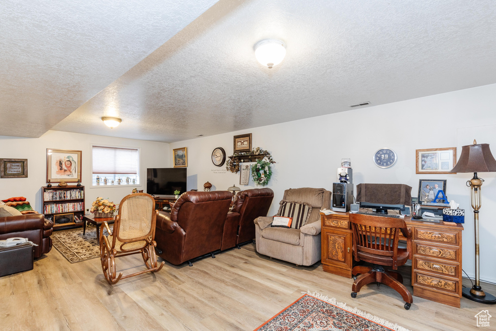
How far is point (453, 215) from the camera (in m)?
2.66
